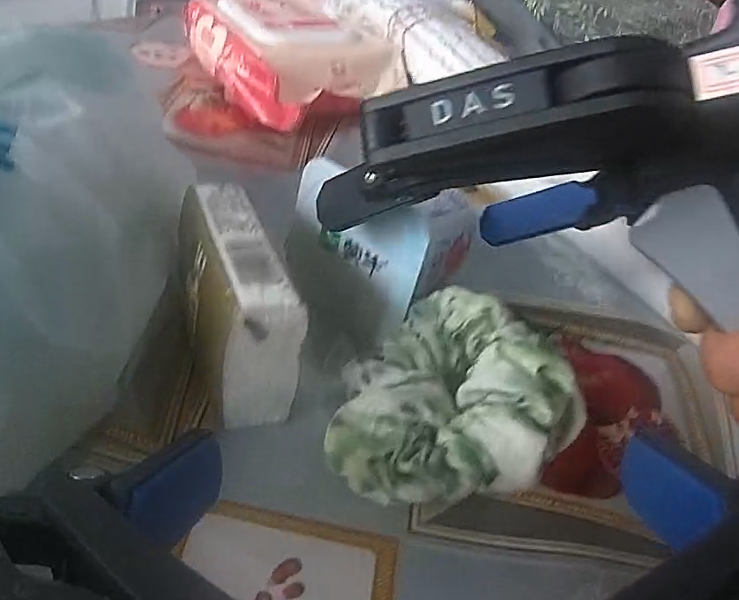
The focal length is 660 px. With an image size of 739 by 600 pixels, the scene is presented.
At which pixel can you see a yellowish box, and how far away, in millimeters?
(239, 289), 193 millimeters

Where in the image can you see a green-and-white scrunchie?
(457, 396)

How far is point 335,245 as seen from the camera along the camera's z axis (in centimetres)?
25.7

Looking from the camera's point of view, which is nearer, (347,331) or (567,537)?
(567,537)

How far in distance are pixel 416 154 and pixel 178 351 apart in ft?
0.373

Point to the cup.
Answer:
(406, 246)

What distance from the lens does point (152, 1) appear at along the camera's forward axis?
1.511 meters

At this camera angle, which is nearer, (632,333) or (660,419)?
(660,419)

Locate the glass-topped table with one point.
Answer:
(302, 553)

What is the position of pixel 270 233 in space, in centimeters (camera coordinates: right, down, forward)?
(-4.8, -3.2, 31.9)

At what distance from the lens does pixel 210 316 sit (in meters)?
0.209

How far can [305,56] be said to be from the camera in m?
0.405

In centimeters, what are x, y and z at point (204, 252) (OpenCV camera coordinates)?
(-5.5, -1.6, 21.5)

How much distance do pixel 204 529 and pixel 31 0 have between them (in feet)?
6.047

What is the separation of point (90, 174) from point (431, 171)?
11.1cm

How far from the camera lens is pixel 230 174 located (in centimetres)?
36.0

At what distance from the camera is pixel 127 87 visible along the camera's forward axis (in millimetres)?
233

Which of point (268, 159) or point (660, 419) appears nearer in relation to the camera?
point (660, 419)

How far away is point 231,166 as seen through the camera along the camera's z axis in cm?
36.9

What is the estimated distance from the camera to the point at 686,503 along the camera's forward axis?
10.6cm

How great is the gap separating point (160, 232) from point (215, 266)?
0.035 meters
